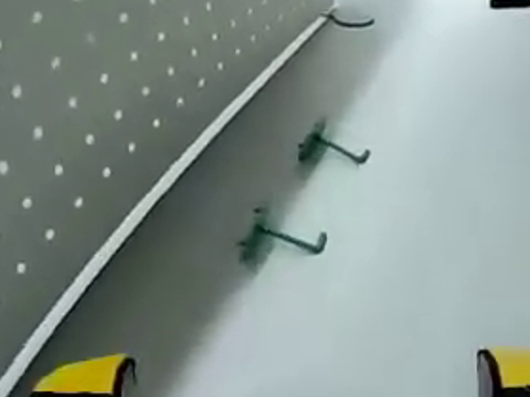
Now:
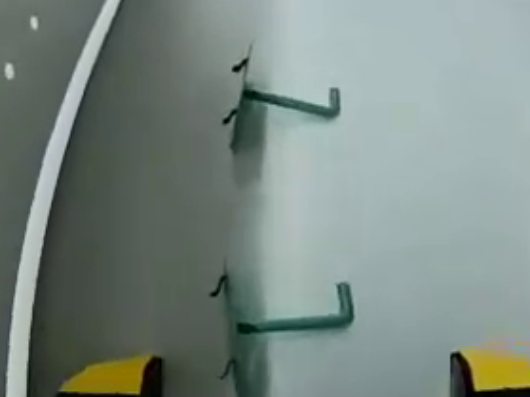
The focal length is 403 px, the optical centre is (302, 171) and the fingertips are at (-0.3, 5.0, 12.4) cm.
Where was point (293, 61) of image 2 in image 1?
[352, 130]
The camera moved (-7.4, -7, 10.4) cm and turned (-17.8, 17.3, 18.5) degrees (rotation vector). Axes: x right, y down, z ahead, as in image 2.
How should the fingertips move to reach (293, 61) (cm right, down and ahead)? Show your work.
Same point in image 1: (352, 130)
Lens distortion: small
Without the rotation = (352, 130) rotated by (17.8, -17.3, -18.5) degrees = (190, 0)
Disparity in x = 190 - 293 = -103 px
Pixels from centre = 190 - 302 = -112 px
Depth = (focal length * move right - pixels from centre * move ahead) / disparity = (403 * (-7.4) - (-112) * 10.4) / (-103) = (-2982.2 - (-1164.8)) / (-103) = -1817.4 / (-103) = 17.6 cm
Right of the camera = (x - centre x) * depth / focal length = (293 - 302) * 17.6 / 403 = -0.4 cm
Down from the camera = (y - centre y) * depth / focal length = (61 - 171) * 17.6 / 403 = -4.8 cm
From the fingertips = (right, down, depth) - fingertips = (-0.4, -4.8, 17.6) - (-0.3, 5.0, 12.4) = (-0.1, -9.8, 5.2) cm
Between the fingers? no
